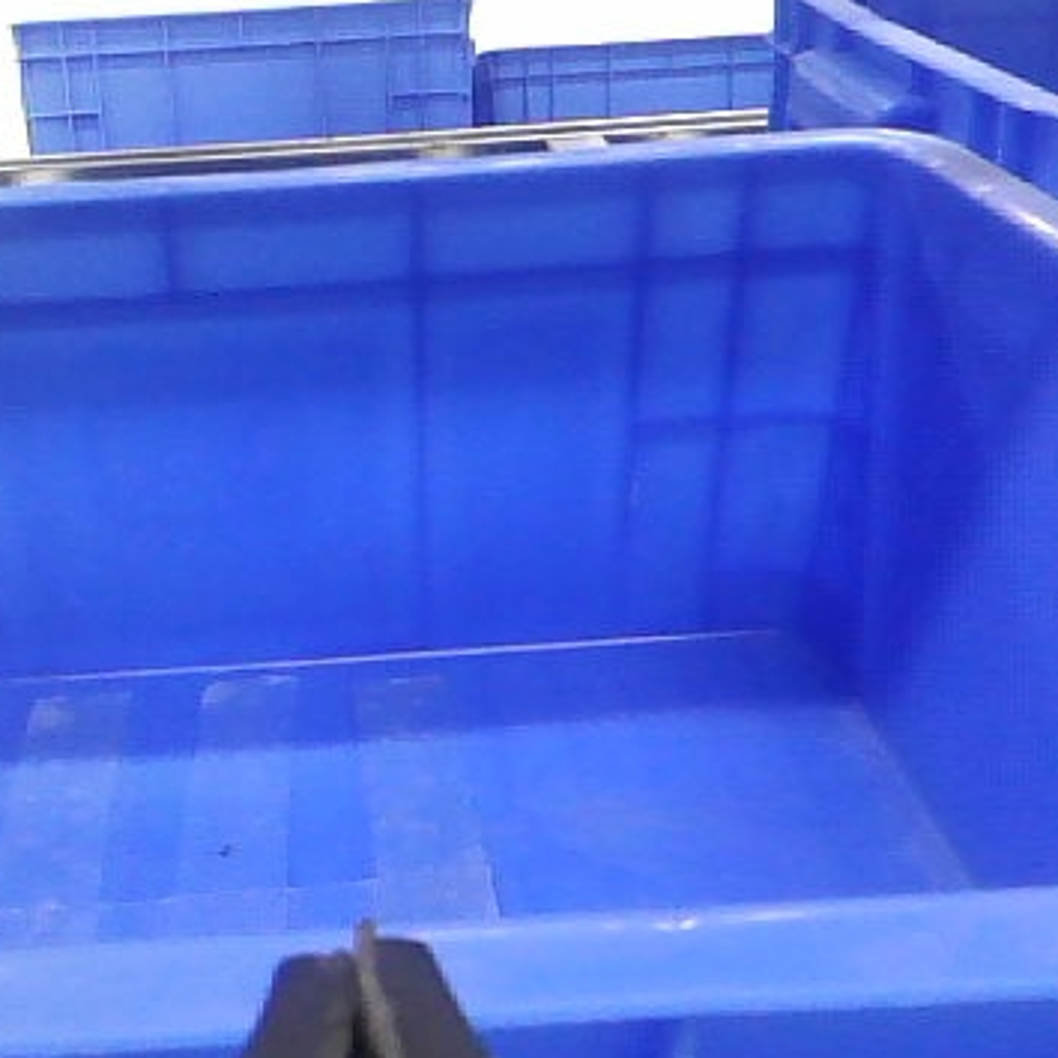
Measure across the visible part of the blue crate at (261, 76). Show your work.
Actual size ~ 31.2 cm
Edges: (25, 89), (469, 62)
Size in the image = sqrt((469 - 25)**2 + (89 - 62)**2) = 445 px
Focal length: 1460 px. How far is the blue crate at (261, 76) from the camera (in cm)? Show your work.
Distance from the camera = focal length * actual size / size in the image = 1460 * 31.2 / 445 = 102.4 cm
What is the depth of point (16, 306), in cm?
39.7
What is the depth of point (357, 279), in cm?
39.5
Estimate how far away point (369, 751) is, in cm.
41.8
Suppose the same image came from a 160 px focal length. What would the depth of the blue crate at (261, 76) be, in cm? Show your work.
Distance from the camera = focal length * actual size / size in the image = 160 * 31.2 / 445 = 11.2 cm
